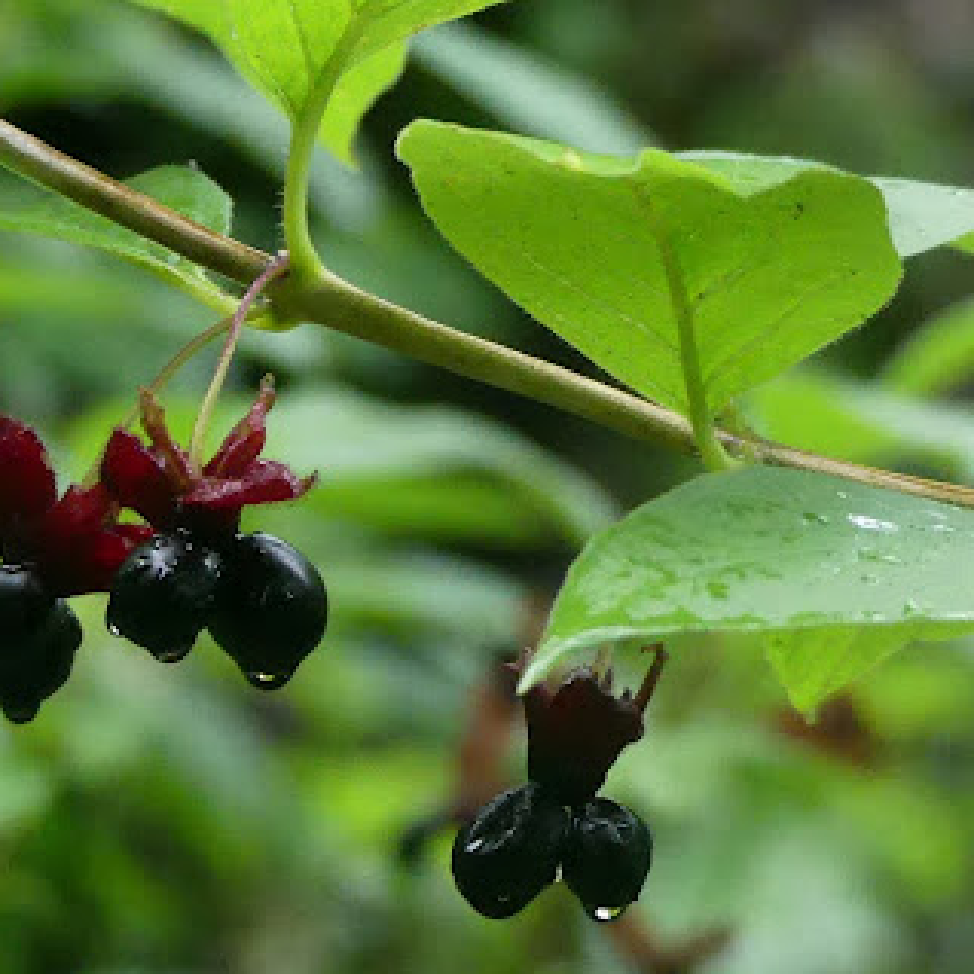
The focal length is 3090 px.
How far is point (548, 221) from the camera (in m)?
0.17
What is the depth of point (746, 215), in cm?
17.2
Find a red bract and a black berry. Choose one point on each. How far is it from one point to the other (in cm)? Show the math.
Red bract: pixel (190, 483), depth ≈ 18.7 cm
Black berry: pixel (270, 609), depth ≈ 18.3 cm
Gap in the image plane ≈ 0.9 cm
Depth gap = 18.7 - 18.3 = 0.4 cm
Distance = √(gap in the image plane² + depth gap²) = √(0.9² + 0.4²) = 1.0 cm
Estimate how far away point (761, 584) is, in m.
0.15
